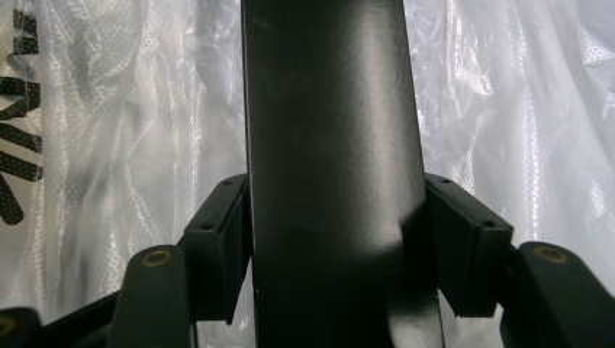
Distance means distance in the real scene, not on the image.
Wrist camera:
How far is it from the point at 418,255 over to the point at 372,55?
About 5.4 cm.
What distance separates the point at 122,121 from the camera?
About 11.6 cm.
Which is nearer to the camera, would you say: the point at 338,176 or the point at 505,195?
The point at 338,176.
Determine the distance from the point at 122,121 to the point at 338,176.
About 8.7 cm.
